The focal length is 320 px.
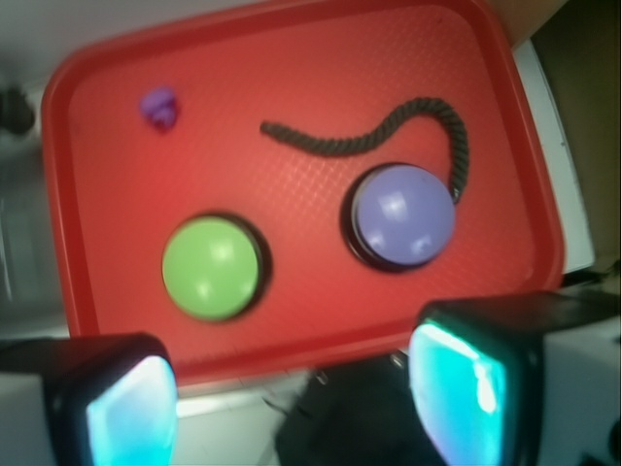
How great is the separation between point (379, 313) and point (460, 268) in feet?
0.251

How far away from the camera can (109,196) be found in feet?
0.889

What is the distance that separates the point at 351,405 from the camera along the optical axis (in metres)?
0.229

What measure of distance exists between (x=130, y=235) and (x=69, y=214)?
56 mm

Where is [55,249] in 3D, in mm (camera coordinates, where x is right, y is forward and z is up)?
(-200, 256, -9)

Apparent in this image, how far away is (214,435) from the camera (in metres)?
0.262

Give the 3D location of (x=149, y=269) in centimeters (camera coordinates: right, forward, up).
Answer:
(-12.3, 26.6, -2.7)

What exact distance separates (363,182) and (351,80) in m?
0.100

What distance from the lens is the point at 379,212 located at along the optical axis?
232 millimetres

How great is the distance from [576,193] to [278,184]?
272 mm

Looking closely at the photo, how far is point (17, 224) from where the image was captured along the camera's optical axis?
277mm

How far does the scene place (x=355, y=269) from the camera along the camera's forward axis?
0.860 feet

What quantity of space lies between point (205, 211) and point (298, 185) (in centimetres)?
8.1

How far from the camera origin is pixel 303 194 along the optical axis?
266 mm

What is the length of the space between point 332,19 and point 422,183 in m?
0.172

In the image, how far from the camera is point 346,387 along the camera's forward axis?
0.772 ft

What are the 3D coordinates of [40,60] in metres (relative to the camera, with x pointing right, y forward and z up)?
(-0.238, 0.271, 0.166)

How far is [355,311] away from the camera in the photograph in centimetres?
26.0
